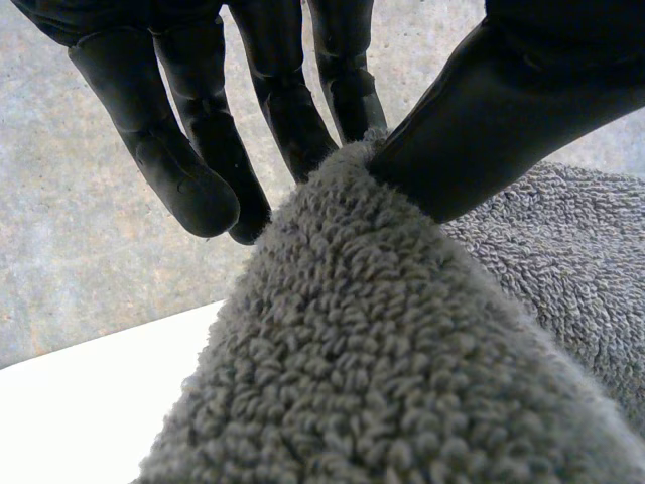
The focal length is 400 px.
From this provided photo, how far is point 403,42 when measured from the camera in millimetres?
644

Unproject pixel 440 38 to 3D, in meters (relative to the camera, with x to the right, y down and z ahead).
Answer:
(0.198, -0.348, 0.662)

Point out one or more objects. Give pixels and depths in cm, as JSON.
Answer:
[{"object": "concrete wall", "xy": [92, 262], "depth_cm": 56.9}]

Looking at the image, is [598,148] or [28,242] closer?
[28,242]

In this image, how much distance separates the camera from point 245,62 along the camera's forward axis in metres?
0.579

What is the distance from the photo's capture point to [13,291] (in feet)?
1.794

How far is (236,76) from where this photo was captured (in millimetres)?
579

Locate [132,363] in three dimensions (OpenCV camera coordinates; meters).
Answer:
(-0.233, 0.144, 0.480)

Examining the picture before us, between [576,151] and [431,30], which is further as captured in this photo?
[576,151]

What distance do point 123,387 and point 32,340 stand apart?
9.57 inches

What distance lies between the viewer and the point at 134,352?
1.677ft

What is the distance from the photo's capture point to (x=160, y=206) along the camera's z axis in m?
0.581

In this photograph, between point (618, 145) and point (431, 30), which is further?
point (618, 145)

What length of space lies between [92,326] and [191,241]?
19.2 cm

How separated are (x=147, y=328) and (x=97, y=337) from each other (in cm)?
7.9

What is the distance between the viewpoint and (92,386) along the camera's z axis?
44.3 centimetres

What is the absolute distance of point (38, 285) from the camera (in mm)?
555

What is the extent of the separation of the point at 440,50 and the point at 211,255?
51.1cm
